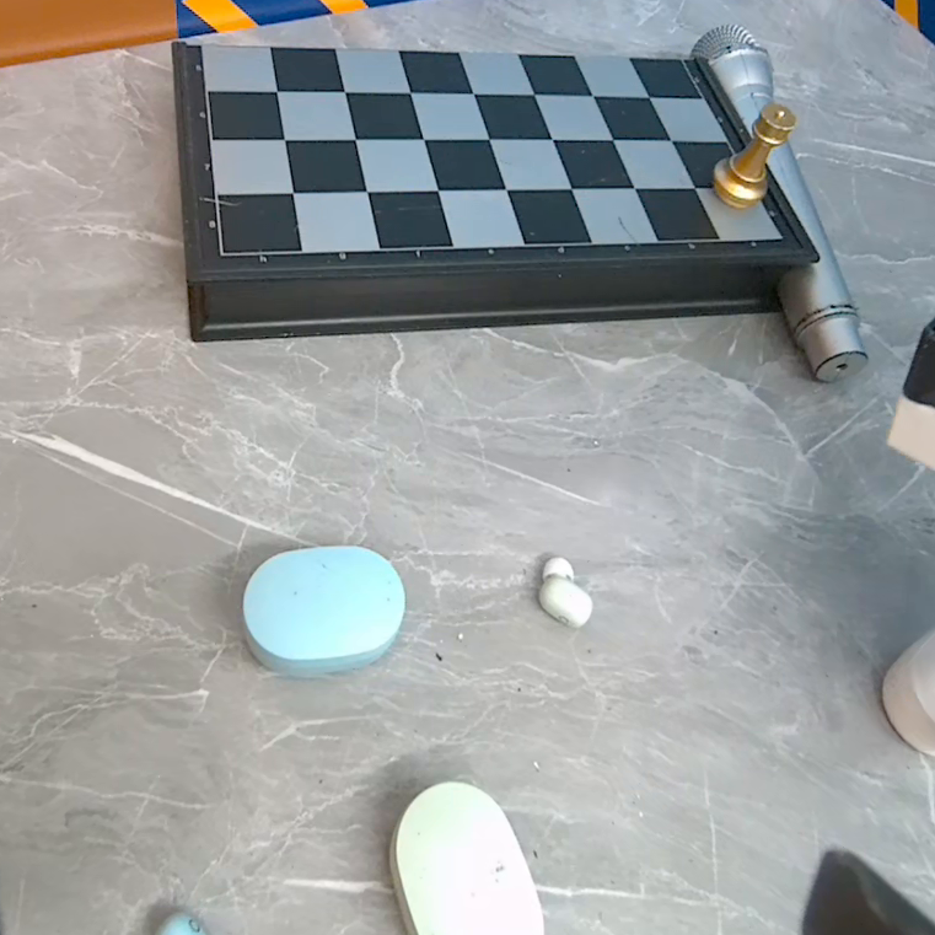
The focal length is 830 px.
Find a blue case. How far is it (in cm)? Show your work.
Location: (324, 607)
Endpoints: (242, 617), (405, 606)
Size in the image = sqrt((405 - 242)^2 + (617 - 606)^2) = 163 px
Actual size ≈ 5.9 cm
Distance from the camera = focal length * actual size / size in the image = 830 * 5.9 / 163 = 30.0 cm
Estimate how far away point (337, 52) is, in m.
0.453
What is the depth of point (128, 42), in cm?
51.4
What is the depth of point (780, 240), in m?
0.428
